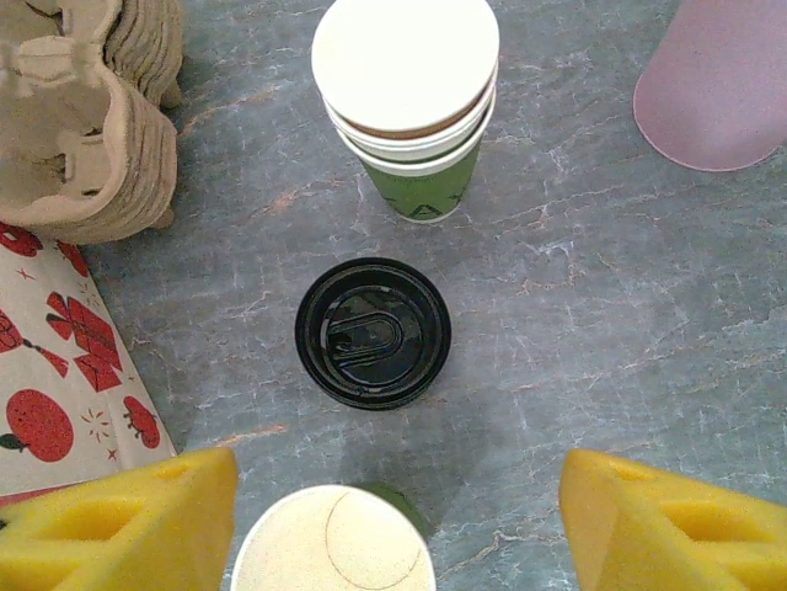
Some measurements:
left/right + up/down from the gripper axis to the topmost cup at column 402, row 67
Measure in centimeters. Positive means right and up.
(0.1, 6.9)
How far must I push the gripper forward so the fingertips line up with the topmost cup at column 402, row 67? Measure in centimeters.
17.4
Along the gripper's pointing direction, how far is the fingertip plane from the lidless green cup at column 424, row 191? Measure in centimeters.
21.1
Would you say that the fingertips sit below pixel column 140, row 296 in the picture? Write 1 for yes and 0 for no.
1
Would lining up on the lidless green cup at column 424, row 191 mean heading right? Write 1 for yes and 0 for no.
1
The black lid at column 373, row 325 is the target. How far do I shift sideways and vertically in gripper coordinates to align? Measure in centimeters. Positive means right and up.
(-1.6, -7.9)
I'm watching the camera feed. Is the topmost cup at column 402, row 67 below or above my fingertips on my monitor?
above
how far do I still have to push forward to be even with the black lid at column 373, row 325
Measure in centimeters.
19.3
